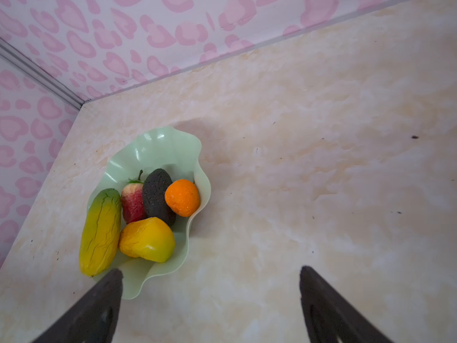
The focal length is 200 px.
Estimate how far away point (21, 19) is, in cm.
49.6
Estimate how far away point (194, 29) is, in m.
0.426
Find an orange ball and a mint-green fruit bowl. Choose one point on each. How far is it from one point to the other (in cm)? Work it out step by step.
Orange ball: pixel (181, 197), depth ≈ 26.5 cm
Mint-green fruit bowl: pixel (172, 147), depth ≈ 32.9 cm
Gap in the image plane ≈ 7.1 cm
Depth gap = 32.9 - 26.5 = 6.4 cm
Straight-line distance = √(gap in the image plane² + depth gap²) = √(7.1² + 6.4²) = 9.6 cm
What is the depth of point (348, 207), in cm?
21.7
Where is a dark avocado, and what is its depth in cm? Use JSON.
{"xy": [157, 196], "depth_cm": 29.3}
